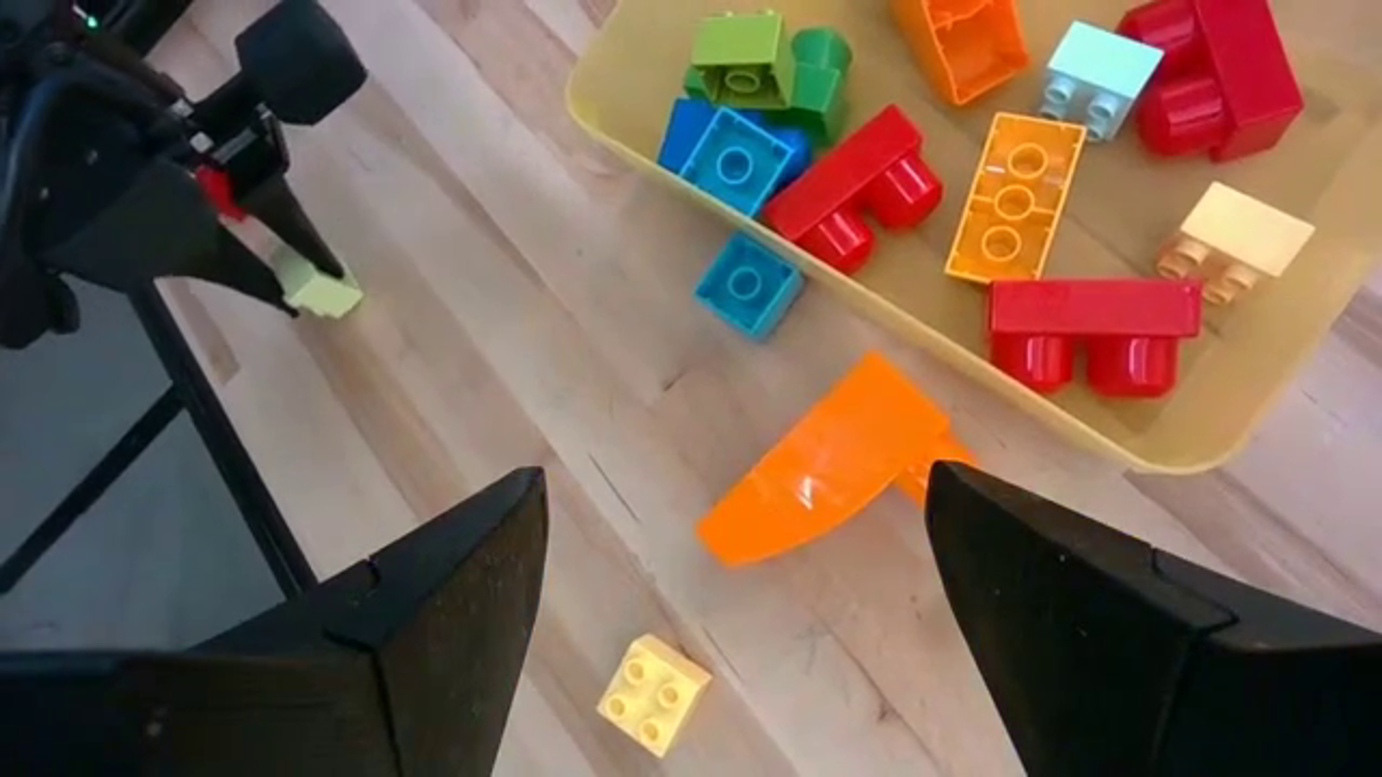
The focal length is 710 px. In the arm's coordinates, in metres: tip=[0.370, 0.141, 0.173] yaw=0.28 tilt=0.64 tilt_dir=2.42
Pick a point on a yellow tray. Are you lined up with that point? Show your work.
Yellow tray: at (1177, 432)
Where the gripper would land, going straight down: (889, 506)
Offset right in the picture ≈ 0.099 m
Offset up in the picture ≈ 0.025 m
Picture right, in the arm's axes = (cos(yaw), sin(yaw)) = (cos(0.28), sin(0.28)) = (0.961, 0.276)
Picture up, in the arm's axes = (-sin(yaw), cos(yaw)) = (-0.276, 0.961)
Move = offset right * picture right + offset up * picture up = 0.099 * (0.961, 0.276) + 0.025 * (-0.276, 0.961) = (0.088, 0.051) m
Goal = tip + move = (0.370, 0.141) + (0.088, 0.051) = (0.458, 0.192) m
Length of the move = sqrt(0.088^2 + 0.051^2) = 0.102 m
Lined up (within 0.02 m)? 0.102 >= 0.02, so no
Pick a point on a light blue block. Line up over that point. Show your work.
Light blue block: at (1102, 67)
Where the gripper would land, going straight down: (889, 506)
Offset right in the picture ≈ 0.081 m
Offset up in the picture ≈ 0.148 m
Picture right, in the arm's axes = (cos(yaw), sin(yaw)) = (cos(0.28), sin(0.28)) = (0.961, 0.276)
Picture up, in the arm's axes = (-sin(yaw), cos(yaw)) = (-0.276, 0.961)
Move = offset right * picture right + offset up * picture up = 0.081 * (0.961, 0.276) + 0.148 * (-0.276, 0.961) = (0.037, 0.165) m
Goal = tip + move = (0.370, 0.141) + (0.037, 0.165) = (0.407, 0.306) m
Length of the move = sqrt(0.037^2 + 0.165^2) = 0.169 m
Lined up before the move (within 0.02 m)? 0.169 >= 0.02, so no
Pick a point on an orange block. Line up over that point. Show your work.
Orange block: at (871, 439)
Where the gripper would land, going straight down: (889, 506)
Offset right in the picture ≈ -0.002 m
Offset up in the picture ≈ 0.023 m
Picture right, in the arm's axes = (cos(yaw), sin(yaw)) = (cos(0.28), sin(0.28)) = (0.961, 0.276)
Picture up, in the arm's axes = (-sin(yaw), cos(yaw)) = (-0.276, 0.961)
Move = offset right * picture right + offset up * picture up = -0.002 * (0.961, 0.276) + 0.023 * (-0.276, 0.961) = (-0.008, 0.022) m
Goal = tip + move = (0.370, 0.141) + (-0.008, 0.022) = (0.362, 0.163) m
Length of the move = sqrt((-0.008)^2 + 0.022^2) = 0.023 m
Lined up before the move (within 0.02 m)? 0.023 >= 0.02, so no
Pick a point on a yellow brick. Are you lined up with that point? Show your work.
Yellow brick: at (651, 700)
Where the gripper would land, going straight down: (889, 506)
Offset right in the picture ≈ -0.089 m
Offset up in the picture ≈ -0.075 m
Picture right, in the arm's axes = (cos(yaw), sin(yaw)) = (cos(0.28), sin(0.28)) = (0.961, 0.276)
Picture up, in the arm's axes = (-sin(yaw), cos(yaw)) = (-0.276, 0.961)
Move = offset right * picture right + offset up * picture up = -0.089 * (0.961, 0.276) + (-0.075) * (-0.276, 0.961) = (-0.065, -0.097) m
Goal = tip + move = (0.370, 0.141) + (-0.065, -0.097) = (0.305, 0.044) m
Length of the move = sqrt((-0.065)^2 + (-0.097)^2) = 0.117 m
Lined up (within 0.02 m)? 0.117 >= 0.02, so no
